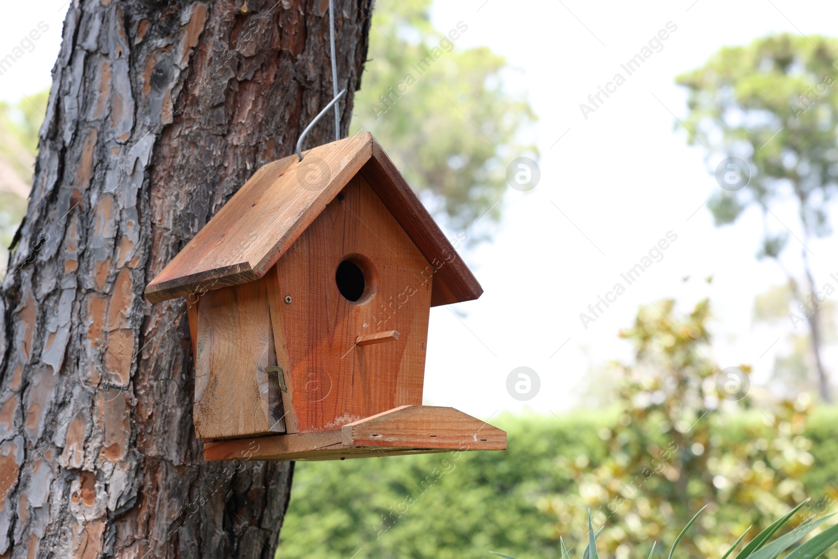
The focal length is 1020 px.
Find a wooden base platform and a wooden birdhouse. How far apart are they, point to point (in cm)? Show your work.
Wooden base platform: pixel (370, 438), depth ≈ 66.6 cm
Wooden birdhouse: pixel (319, 314), depth ≈ 73.3 cm
Gap in the image plane ≈ 8.8 cm
Depth gap = 73.3 - 66.6 = 6.7 cm
Total distance = √(gap in the image plane² + depth gap²) = √(8.8² + 6.7²) = 11.1 cm
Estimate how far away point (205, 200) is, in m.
0.86
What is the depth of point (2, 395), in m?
0.85
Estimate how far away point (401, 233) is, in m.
0.79
